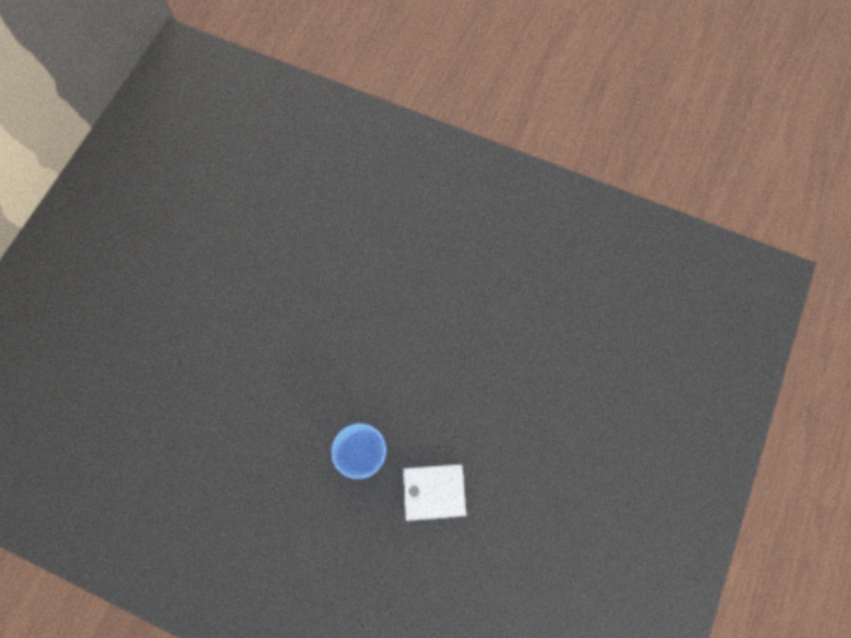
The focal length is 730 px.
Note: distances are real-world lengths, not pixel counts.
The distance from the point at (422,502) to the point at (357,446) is 4.1 inches.
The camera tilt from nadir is 18°.
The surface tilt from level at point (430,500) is 0°.
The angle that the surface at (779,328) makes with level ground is 0°.
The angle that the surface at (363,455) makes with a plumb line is 90°.
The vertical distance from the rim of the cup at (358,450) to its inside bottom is 1.7 inches.
